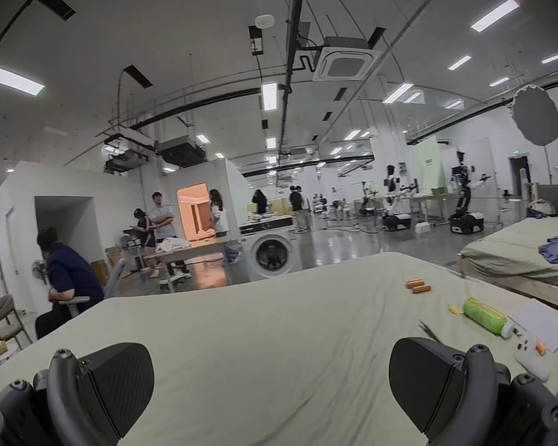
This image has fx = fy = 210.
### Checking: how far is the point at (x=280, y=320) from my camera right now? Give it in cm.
66.7 cm

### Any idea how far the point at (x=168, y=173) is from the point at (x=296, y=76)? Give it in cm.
562.6 cm

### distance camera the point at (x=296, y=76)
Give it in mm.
6027 mm

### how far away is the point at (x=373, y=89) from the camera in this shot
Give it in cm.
625.6 cm

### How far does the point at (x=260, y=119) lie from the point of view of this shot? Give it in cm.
859.9 cm

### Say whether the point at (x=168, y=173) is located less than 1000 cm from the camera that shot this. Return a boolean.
true

